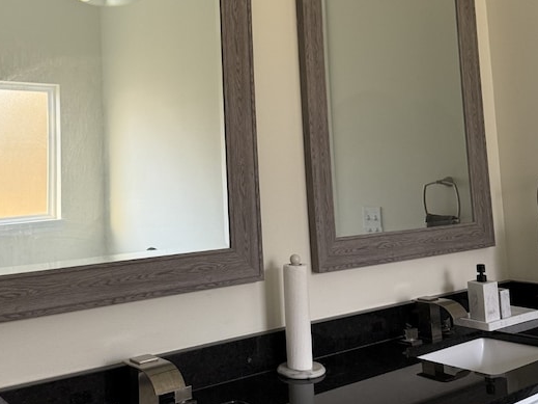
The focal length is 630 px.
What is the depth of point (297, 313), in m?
1.470
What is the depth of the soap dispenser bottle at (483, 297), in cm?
181.8
